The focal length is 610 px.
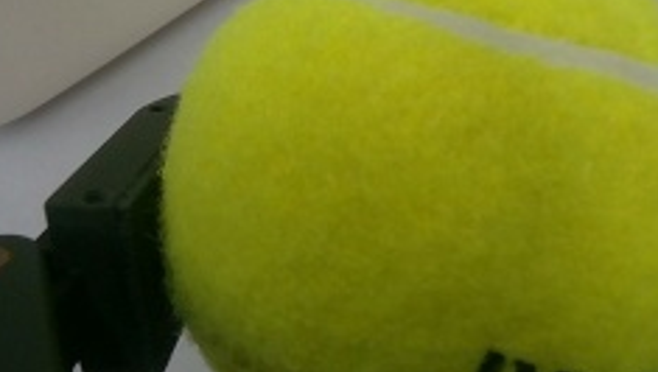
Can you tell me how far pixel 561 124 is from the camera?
0.048 meters

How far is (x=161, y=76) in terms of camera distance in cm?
18.4

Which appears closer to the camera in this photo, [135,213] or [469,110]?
[469,110]

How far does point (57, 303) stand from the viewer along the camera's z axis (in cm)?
7.1

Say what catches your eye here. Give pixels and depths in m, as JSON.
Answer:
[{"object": "ball", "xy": [449, 152], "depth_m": 0.049}]

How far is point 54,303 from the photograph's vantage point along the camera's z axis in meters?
0.069

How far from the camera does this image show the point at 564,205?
0.159ft

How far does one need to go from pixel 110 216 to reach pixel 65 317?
0.013 meters

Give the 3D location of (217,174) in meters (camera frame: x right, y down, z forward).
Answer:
(-0.010, -0.001, 0.057)

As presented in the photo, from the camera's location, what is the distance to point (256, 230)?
55 millimetres

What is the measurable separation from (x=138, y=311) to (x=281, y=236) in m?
0.031

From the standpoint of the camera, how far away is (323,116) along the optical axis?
5.2 centimetres

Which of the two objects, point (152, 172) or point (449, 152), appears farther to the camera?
point (152, 172)

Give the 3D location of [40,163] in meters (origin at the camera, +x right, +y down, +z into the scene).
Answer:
(-0.083, -0.007, 0.184)

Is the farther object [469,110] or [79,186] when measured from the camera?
[79,186]

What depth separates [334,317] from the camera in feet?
0.178
